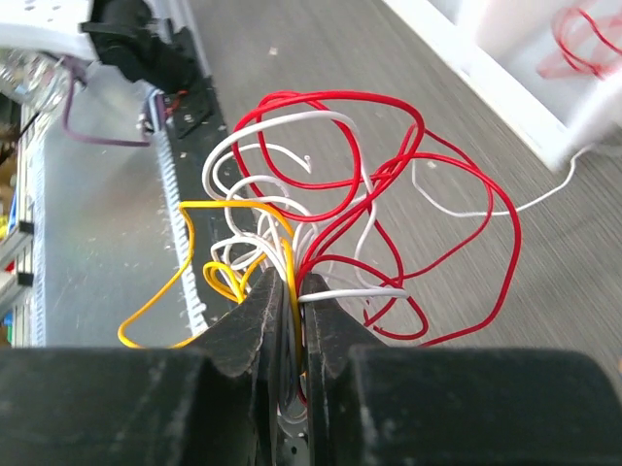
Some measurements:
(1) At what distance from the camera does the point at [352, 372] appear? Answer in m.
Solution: 0.04 m
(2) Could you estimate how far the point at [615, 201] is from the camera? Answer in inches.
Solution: 11 in
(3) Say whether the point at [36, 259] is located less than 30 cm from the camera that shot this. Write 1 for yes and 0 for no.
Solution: 0
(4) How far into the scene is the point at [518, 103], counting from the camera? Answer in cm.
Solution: 29 cm
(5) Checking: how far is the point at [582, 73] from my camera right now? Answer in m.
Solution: 0.31 m
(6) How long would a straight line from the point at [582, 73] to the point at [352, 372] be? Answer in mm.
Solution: 358 mm
